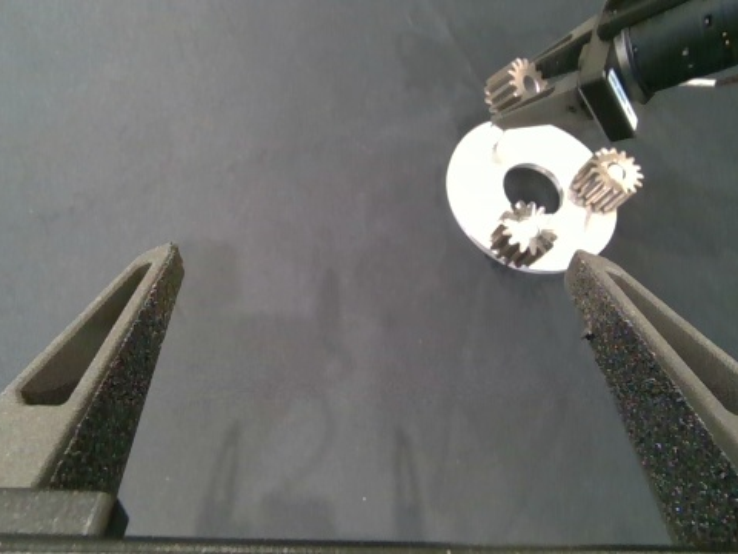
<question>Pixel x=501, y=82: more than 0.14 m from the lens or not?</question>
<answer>yes</answer>
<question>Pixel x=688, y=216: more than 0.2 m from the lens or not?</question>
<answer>yes</answer>
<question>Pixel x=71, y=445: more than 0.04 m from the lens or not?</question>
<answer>yes</answer>
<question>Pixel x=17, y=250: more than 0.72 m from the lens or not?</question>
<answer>no</answer>
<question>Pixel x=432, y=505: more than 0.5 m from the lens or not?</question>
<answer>no</answer>
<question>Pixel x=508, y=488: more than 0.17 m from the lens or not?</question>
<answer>yes</answer>
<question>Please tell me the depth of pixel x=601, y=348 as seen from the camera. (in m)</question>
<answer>0.112 m</answer>
